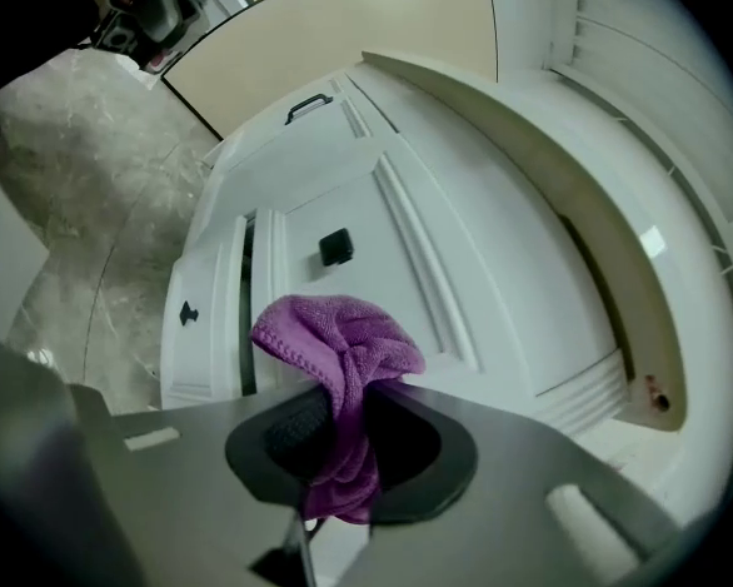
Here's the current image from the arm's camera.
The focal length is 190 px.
Prompt: How far off is the cloth at (x=344, y=358) from whoever took this picture?
(a) 9.9cm (b) 6.5cm
Response: a

Prompt: Let me know the depth of the spot at pixel (x=384, y=298).
(a) 14.1cm (b) 26.8cm (c) 96.3cm (d) 50.8cm
Response: a

Prompt: Could you check if the drawer at (x=338, y=220) is closer to the camera than 30cm?
(a) Yes (b) No
Response: a

Prompt: Judging from the image, how far is the spot at pixel (x=445, y=265) from the cloth at (x=344, y=358)?
(a) 6.5cm (b) 9.2cm
Response: b

Prompt: Could you estimate how far the spot at pixel (x=278, y=230) is from the camera?
(a) 20.2cm (b) 14.4cm
Response: a

Prompt: Tell me the distance from the viewpoint to the spot at pixel (x=445, y=265).
(a) 12.7cm (b) 7.2cm (c) 40.4cm (d) 22.7cm
Response: a

Prompt: Could you estimate how far the spot at pixel (x=267, y=182) is from the camera?
(a) 12.0cm (b) 25.9cm
Response: b

